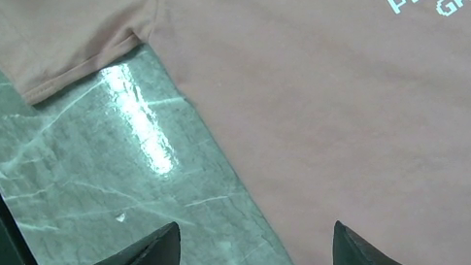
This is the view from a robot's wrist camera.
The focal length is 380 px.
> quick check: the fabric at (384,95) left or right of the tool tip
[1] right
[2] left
[1] right
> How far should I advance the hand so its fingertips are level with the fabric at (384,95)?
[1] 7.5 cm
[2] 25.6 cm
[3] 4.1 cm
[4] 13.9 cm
[4] 13.9 cm
